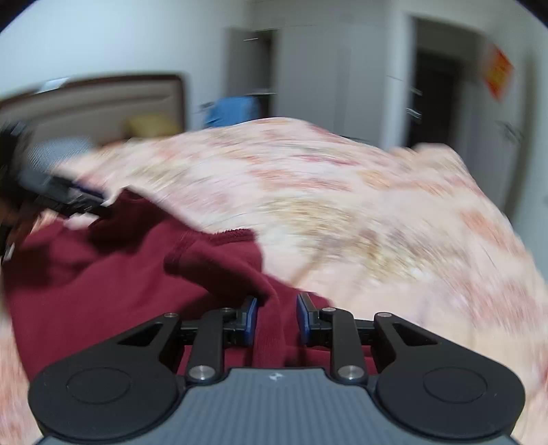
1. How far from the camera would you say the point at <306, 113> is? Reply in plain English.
The point at <306, 113> lies at roughly 2610mm from the camera.
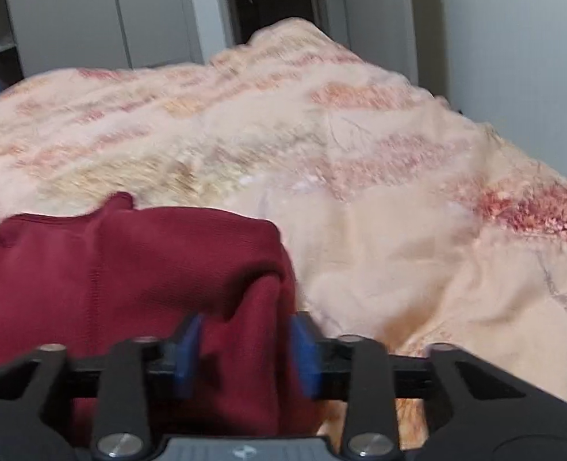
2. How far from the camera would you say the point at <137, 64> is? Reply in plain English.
The point at <137, 64> lies at roughly 2576mm from the camera.
